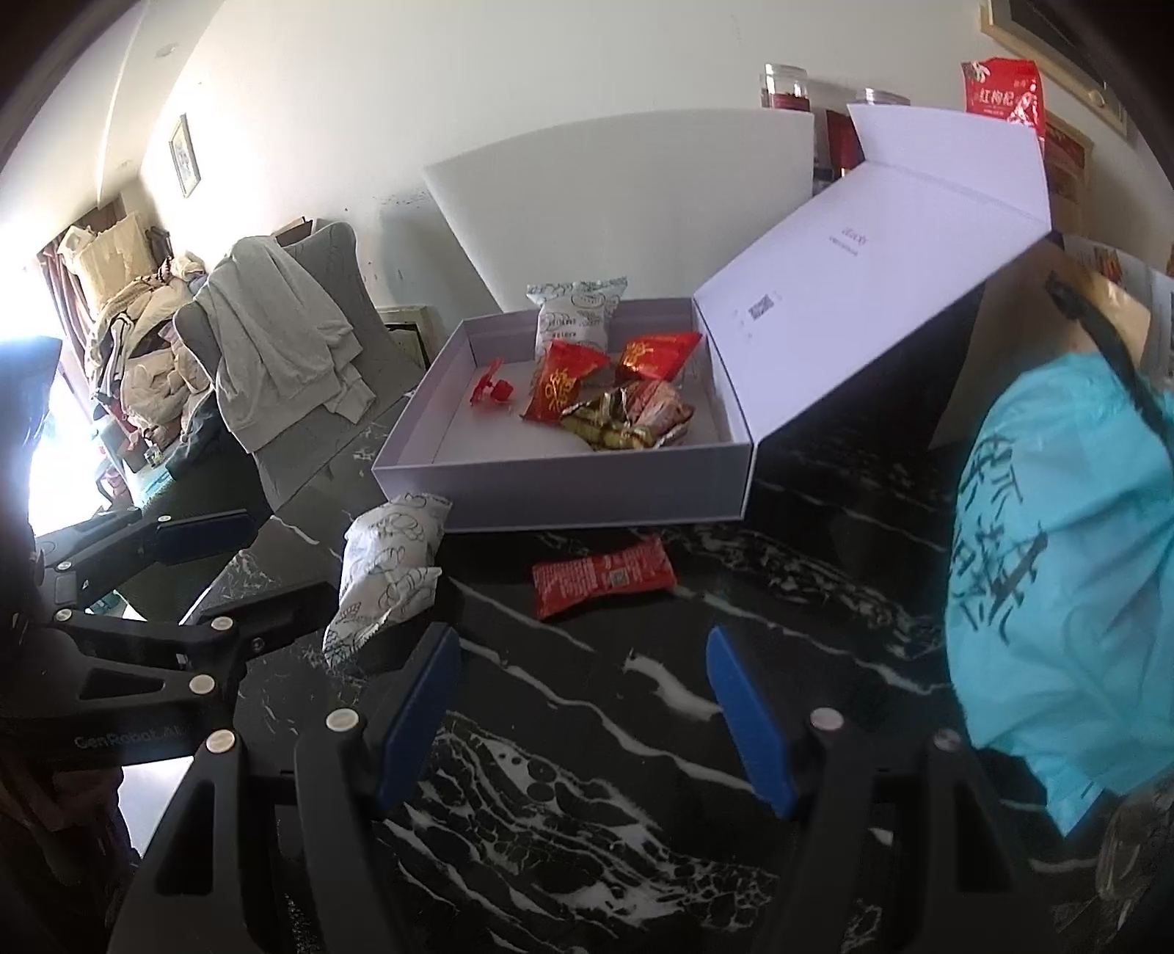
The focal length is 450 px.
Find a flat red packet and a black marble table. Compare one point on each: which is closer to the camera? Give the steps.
Flat red packet: pixel (607, 576), depth ≈ 24.2 cm
Black marble table: pixel (587, 806), depth ≈ 16.6 cm
Comparison: 16.6 < 24.2
Closer to the camera: black marble table
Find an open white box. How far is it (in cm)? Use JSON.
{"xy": [556, 495], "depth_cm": 25.7}
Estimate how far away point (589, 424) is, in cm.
31.0
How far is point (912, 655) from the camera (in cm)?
18.3
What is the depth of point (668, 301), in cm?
37.8
